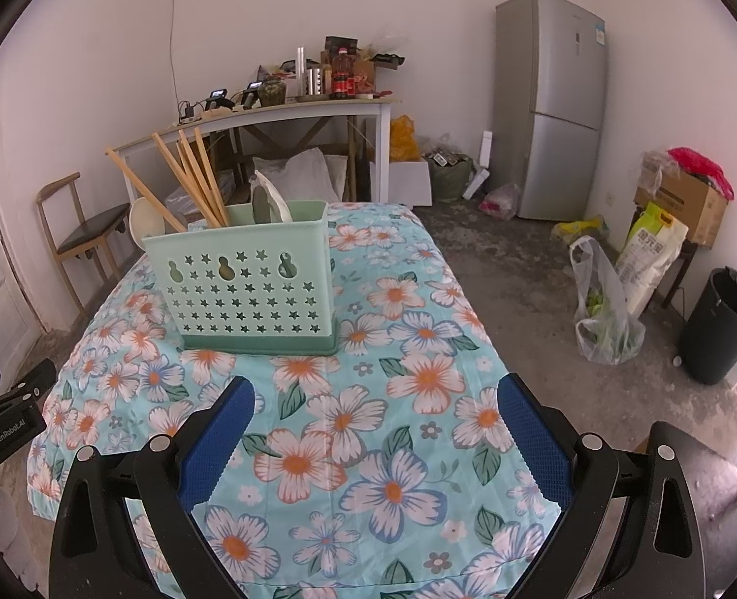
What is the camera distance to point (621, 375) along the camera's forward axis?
0.797 m

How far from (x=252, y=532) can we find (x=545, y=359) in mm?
1020

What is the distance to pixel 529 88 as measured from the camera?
1308 mm

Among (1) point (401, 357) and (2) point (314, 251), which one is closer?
(2) point (314, 251)

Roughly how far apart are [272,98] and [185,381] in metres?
1.262

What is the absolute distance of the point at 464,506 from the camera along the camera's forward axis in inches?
6.86

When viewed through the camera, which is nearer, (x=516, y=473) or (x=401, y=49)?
(x=516, y=473)

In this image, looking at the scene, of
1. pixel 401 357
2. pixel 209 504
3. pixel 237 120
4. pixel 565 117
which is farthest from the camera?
pixel 565 117

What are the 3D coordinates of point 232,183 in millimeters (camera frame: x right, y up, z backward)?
(-687, 580, -1327)

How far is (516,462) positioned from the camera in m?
0.198

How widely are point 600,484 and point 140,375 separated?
0.375m

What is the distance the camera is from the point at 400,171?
1.719m

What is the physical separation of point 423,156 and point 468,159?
336 millimetres

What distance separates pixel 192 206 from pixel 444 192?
1.555m

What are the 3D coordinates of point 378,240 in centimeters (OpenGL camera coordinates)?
(1.6, 9.2, -46.4)

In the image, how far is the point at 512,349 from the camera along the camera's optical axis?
0.948 meters

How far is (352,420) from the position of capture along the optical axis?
0.239m

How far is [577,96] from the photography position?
1232mm

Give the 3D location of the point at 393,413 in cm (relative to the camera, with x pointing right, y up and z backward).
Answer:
(2.0, -9.7, -24.4)

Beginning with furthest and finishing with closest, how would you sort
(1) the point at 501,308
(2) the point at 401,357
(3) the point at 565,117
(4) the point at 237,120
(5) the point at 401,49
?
(5) the point at 401,49
(3) the point at 565,117
(1) the point at 501,308
(4) the point at 237,120
(2) the point at 401,357

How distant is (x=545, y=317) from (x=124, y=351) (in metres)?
1.281

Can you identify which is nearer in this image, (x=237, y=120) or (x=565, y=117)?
(x=237, y=120)

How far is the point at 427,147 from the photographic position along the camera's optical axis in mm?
1939
